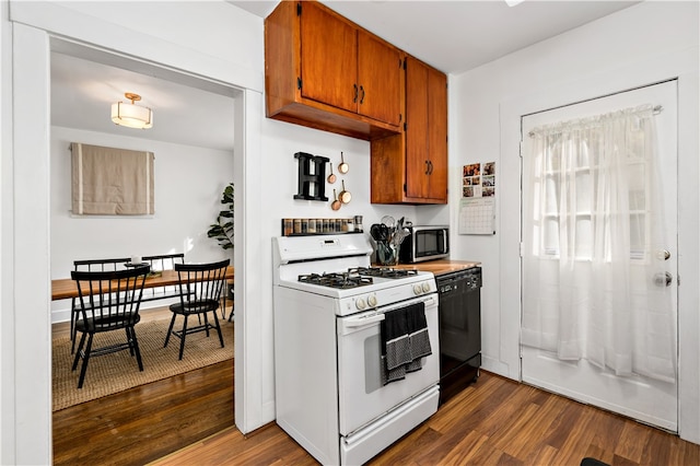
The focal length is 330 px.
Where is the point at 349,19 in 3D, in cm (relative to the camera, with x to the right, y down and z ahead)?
(0, -146, 222)

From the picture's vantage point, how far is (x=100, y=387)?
8.69ft

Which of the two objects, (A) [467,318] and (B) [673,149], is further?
(A) [467,318]

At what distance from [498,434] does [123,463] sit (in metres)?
2.20

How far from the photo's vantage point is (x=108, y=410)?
233cm

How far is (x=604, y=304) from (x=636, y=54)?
5.46 feet

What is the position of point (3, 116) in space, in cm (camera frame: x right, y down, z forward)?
(-143, -48, 135)

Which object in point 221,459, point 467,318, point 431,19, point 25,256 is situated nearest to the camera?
point 25,256

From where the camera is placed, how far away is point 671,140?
1999mm

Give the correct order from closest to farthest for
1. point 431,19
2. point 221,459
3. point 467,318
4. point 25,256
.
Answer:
point 25,256 → point 221,459 → point 431,19 → point 467,318

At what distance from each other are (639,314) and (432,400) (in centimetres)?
145

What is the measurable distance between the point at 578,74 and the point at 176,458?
11.8ft

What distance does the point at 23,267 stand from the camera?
1.40 meters

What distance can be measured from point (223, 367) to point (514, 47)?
3753mm

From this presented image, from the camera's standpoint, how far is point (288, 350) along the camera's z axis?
2037 mm

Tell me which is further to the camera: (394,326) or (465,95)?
(465,95)

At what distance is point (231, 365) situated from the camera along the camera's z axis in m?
3.12

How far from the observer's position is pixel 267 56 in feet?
6.96

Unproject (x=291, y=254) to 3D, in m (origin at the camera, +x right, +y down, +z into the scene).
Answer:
(-0.39, 0.14, 2.15)

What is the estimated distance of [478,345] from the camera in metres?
2.76

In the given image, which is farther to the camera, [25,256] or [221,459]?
[221,459]

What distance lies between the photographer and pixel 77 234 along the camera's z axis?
470 centimetres

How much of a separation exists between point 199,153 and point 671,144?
6.10 metres
